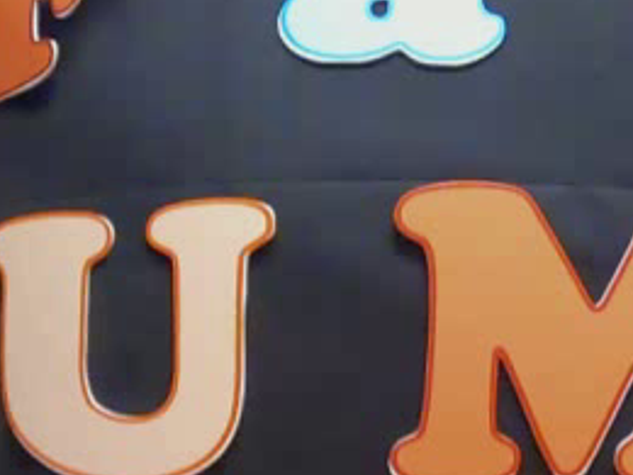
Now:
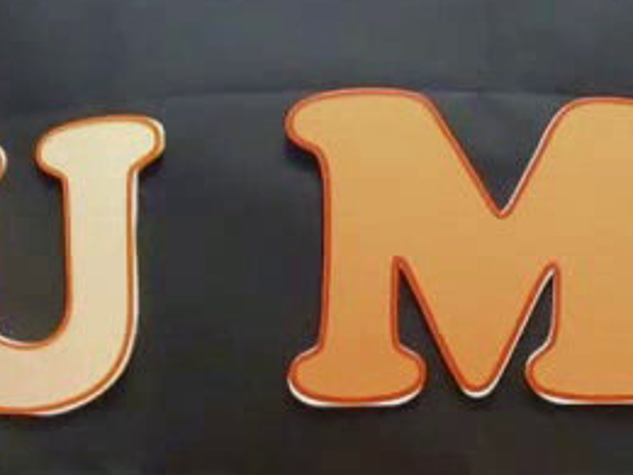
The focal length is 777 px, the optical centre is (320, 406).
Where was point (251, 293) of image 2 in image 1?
[354, 377]
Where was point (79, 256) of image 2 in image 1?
[186, 335]
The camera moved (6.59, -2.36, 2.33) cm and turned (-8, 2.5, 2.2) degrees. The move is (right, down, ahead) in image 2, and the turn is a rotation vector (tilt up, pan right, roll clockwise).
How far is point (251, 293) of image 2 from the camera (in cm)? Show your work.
In image 1: (354, 377)
Lens distortion: too large to triangulate
Depth by eye ≈ 72.5 cm
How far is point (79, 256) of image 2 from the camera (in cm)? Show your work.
In image 1: (186, 335)
Lens distortion: too large to triangulate
Depth by eye ≈ 73.4 cm
